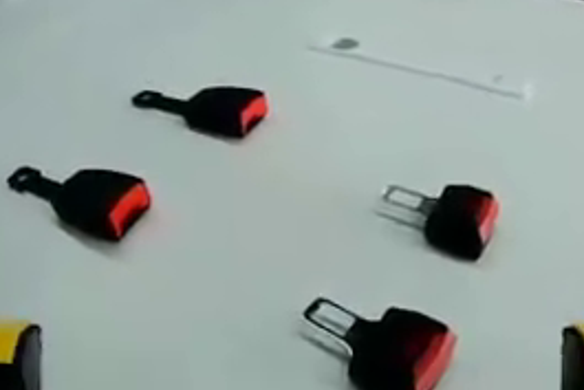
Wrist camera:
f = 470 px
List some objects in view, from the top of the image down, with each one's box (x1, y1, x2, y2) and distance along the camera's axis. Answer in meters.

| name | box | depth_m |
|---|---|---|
| black seat belt buckle | [132, 86, 269, 139] | 0.432 |
| black seat belt buckle | [7, 167, 152, 242] | 0.312 |
| black seat belt buckle | [381, 185, 500, 262] | 0.294 |

